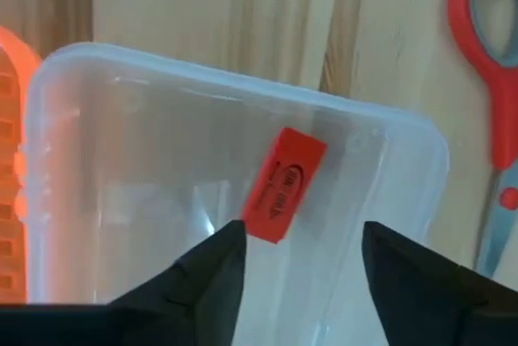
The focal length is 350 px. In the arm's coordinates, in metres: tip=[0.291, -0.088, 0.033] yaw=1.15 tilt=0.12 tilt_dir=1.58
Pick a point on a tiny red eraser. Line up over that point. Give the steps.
Tiny red eraser: pixel (285, 186)
Going straight down, the gripper lands at: (293, 196)
Gap right in the picture: about -0.003 m
Gap up in the picture: about 0.005 m
Picture right, in the arm's axes = (cos(yaw), sin(yaw)) = (cos(1.15), sin(1.15)) = (0.408, 0.913)
Picture up, in the arm's axes = (-sin(yaw), cos(yaw)) = (-0.913, 0.408)
Move = gap right * picture right + gap up * picture up = -0.003 * (0.408, 0.913) + 0.005 * (-0.913, 0.408) = (-0.006, -0.001) m
Target = tip + move = (0.291, -0.088) + (-0.006, -0.001) = (0.285, -0.089) m
Length of the move = sqrt((-0.006)^2 + (-0.001)^2) = 0.006 m
Lined up before the move (within 0.02 m)? 0.006 < 0.02, so yes
